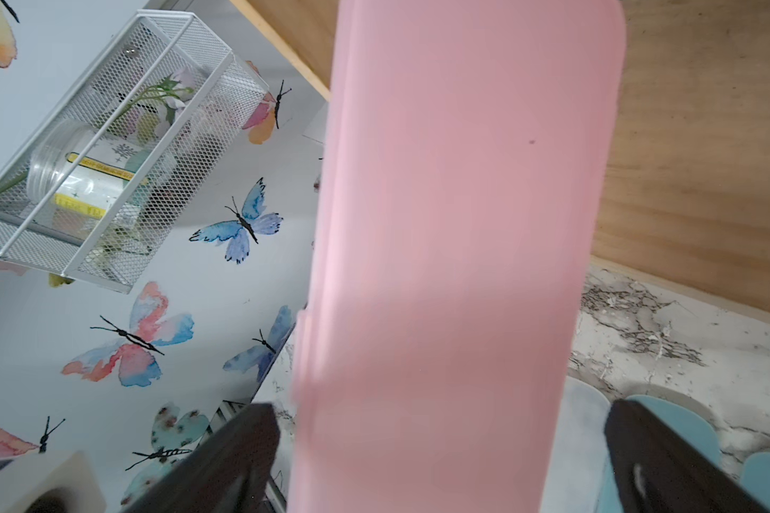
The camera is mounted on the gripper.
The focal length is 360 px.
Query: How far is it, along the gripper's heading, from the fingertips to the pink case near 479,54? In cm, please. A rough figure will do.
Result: 2 cm
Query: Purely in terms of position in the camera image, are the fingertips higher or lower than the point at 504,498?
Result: higher
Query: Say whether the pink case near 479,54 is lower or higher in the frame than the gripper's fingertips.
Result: higher
